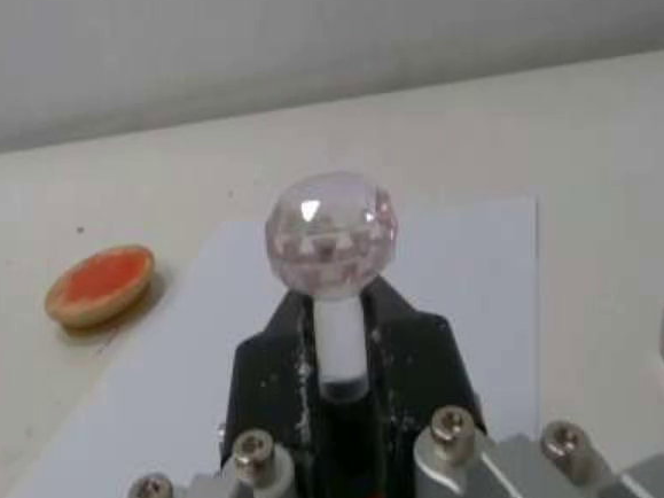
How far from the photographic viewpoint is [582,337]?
0.222 metres

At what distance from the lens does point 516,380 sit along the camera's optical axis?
212 millimetres

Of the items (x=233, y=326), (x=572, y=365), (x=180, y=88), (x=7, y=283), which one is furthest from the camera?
(x=180, y=88)

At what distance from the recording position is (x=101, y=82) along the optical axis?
0.606 meters

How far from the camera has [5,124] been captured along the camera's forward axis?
673 mm

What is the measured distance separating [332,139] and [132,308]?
0.199m

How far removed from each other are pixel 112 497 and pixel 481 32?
394mm

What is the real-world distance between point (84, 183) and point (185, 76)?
137 millimetres

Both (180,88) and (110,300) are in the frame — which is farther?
(180,88)

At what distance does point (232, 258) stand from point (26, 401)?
0.122 meters

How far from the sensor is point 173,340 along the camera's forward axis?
0.911ft

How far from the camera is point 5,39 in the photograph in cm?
62.6

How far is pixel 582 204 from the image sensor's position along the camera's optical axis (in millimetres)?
296

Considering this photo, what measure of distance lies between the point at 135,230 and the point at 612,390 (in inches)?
12.24

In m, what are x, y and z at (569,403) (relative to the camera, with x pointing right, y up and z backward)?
(0.083, -0.041, -0.200)

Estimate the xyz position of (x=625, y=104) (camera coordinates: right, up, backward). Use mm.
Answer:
(195, 72, -376)

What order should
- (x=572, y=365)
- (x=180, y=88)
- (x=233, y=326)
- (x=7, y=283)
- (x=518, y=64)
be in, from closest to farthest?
1. (x=572, y=365)
2. (x=233, y=326)
3. (x=7, y=283)
4. (x=518, y=64)
5. (x=180, y=88)

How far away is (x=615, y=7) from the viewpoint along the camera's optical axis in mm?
434

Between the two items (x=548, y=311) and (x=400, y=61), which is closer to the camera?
(x=548, y=311)

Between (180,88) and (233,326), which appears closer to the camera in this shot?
(233,326)

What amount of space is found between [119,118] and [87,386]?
40.7cm

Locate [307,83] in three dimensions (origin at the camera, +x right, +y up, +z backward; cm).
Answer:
(-2.4, 11.9, -53.1)

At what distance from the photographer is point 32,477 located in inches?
8.69
